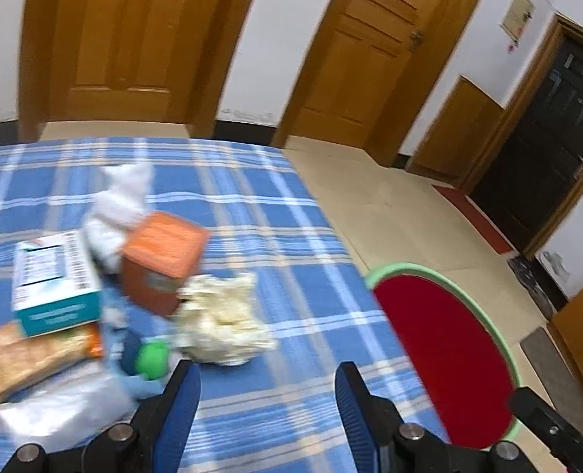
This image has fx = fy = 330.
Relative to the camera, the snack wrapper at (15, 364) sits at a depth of 12.0 centimetres.
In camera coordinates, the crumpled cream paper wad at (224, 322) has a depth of 17.6 centimetres.
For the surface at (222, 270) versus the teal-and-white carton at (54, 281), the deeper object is the surface at (222, 270).
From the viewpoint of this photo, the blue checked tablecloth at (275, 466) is 15.4 centimetres away.
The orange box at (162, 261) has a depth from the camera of 18.3 centimetres.
